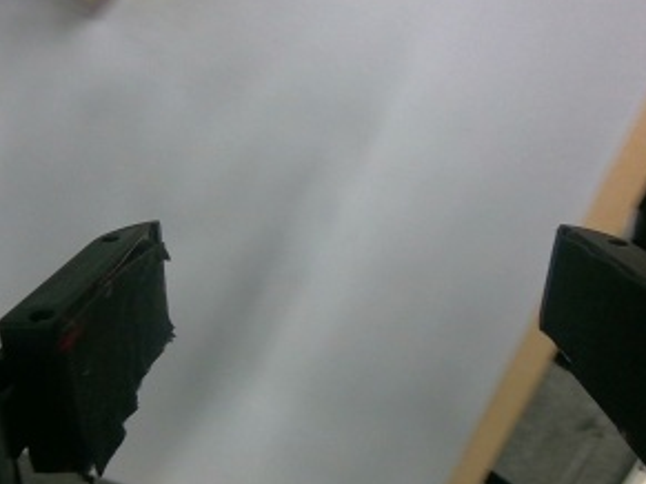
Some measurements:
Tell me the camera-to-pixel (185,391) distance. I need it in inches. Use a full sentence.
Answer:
Measured from the camera, pixel (185,391) is 7.8 inches away.
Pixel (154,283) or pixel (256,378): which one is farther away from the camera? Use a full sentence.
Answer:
In terms of distance to the camera, between pixel (154,283) and pixel (256,378) the larger belongs to pixel (256,378).
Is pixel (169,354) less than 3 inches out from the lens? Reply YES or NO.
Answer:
NO
